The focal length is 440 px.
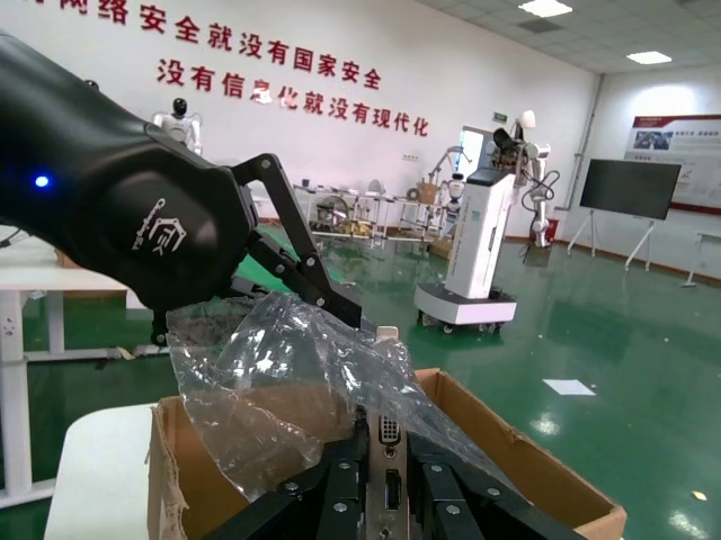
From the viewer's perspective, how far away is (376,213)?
6484 millimetres

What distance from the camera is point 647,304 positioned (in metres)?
5.311

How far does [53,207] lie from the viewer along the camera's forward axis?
0.187 metres

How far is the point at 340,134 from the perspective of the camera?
6327 mm

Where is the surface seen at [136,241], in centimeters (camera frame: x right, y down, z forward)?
(-10.4, -1.4, 20.2)

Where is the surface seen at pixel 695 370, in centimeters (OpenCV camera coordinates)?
(252.9, 74.7, 331.0)

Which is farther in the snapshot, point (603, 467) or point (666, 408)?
point (666, 408)

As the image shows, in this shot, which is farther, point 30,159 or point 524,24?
point 524,24

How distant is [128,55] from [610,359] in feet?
19.640

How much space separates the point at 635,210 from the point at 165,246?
837.2 cm

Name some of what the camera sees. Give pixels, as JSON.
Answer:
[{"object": "bag", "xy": [281, 377]}]

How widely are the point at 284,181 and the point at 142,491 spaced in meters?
0.465

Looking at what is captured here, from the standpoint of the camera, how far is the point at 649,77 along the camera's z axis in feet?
23.797

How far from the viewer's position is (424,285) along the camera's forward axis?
3.545 metres

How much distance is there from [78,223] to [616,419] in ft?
9.160

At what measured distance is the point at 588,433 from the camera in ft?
7.212

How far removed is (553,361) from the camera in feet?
10.121

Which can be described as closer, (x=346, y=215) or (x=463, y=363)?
(x=463, y=363)
